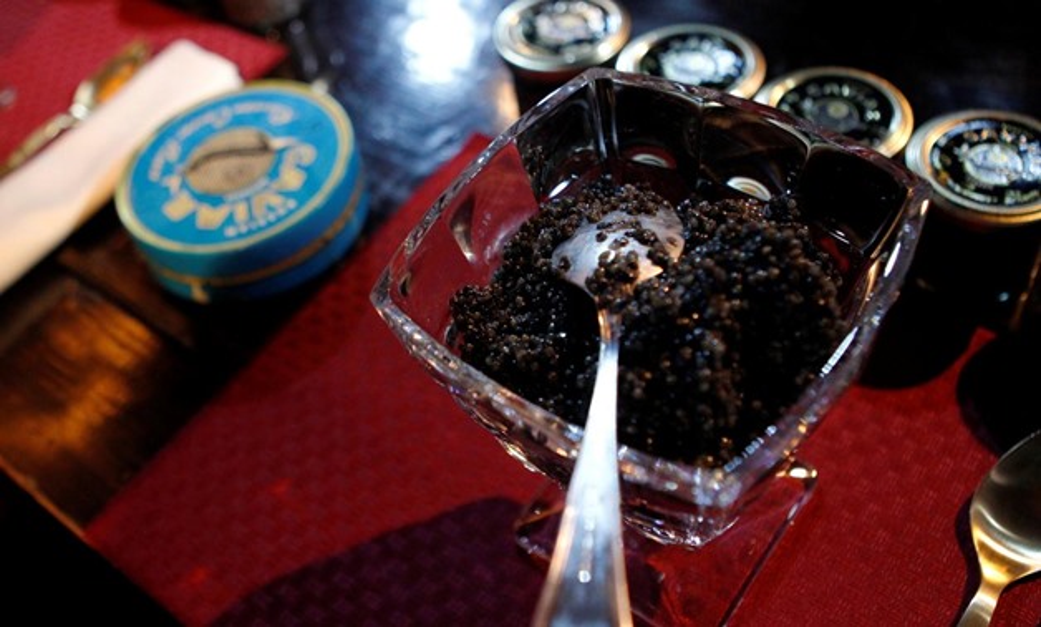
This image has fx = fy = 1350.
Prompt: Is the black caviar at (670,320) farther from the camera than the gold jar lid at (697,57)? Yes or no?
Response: No.

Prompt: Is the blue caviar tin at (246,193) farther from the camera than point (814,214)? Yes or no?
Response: Yes.

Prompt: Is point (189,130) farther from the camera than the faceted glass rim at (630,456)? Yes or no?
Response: Yes.

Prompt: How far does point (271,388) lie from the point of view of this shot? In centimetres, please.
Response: Looking through the camera, point (271,388) is about 48.7 cm away.

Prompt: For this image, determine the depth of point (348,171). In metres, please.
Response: Point (348,171) lies at roughly 0.520 m from the camera.

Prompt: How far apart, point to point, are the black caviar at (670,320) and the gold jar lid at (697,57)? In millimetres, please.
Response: Straight-line distance, the black caviar at (670,320) to the gold jar lid at (697,57): 176 mm.

